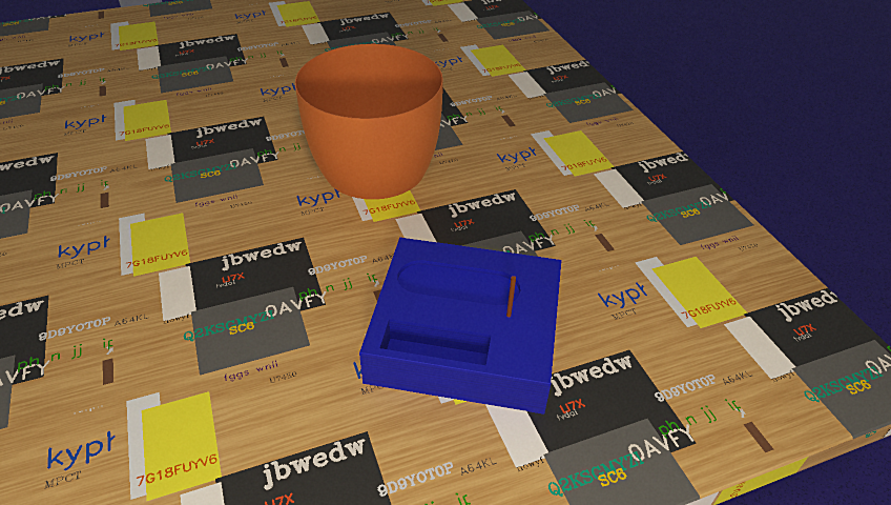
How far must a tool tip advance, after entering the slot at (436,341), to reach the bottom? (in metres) 0.03m
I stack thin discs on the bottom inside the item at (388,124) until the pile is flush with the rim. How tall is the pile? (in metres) 0.11m
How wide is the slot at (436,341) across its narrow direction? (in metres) 0.03m
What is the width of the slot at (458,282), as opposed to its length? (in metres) 0.04m
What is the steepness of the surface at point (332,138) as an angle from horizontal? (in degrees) 88 degrees
